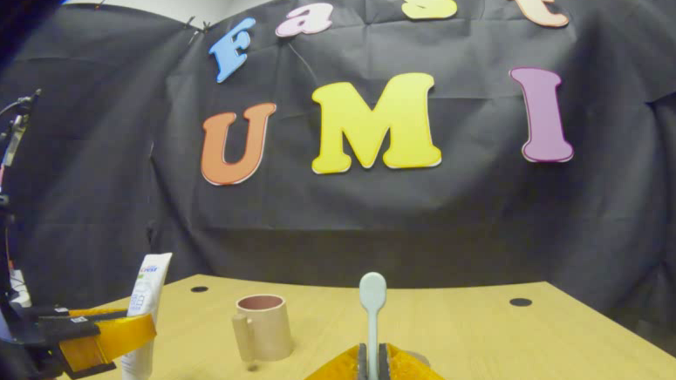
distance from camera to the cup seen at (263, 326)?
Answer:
About 32.5 cm.
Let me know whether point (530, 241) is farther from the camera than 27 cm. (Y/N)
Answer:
Y
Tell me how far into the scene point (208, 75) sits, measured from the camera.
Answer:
The camera is 105.9 cm from point (208, 75).
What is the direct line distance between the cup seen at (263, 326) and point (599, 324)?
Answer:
About 56.9 cm apart.
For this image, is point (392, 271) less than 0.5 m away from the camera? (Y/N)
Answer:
N
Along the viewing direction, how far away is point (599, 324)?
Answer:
About 27.0 cm from the camera.
